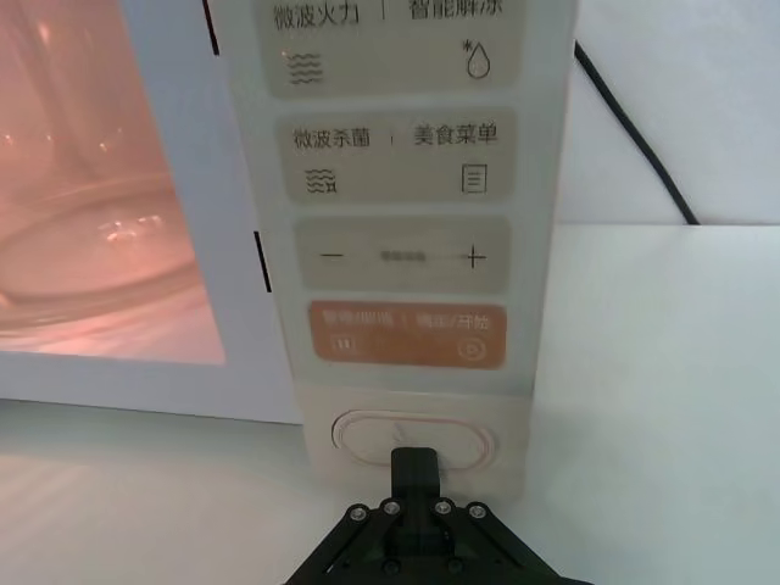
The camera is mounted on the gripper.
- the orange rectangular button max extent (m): 0.06
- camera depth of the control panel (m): 0.12
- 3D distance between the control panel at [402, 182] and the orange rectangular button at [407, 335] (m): 0.05
